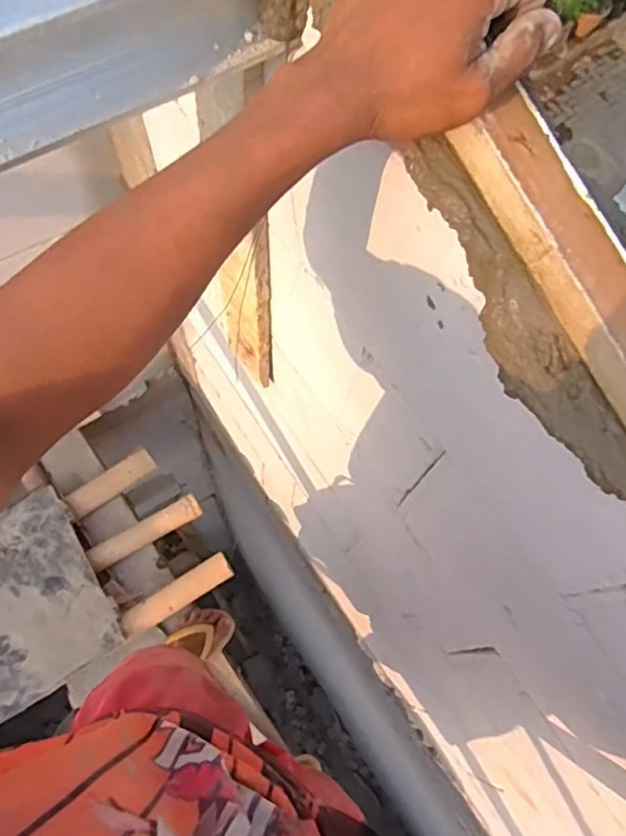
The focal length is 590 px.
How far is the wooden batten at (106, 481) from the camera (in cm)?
139.9
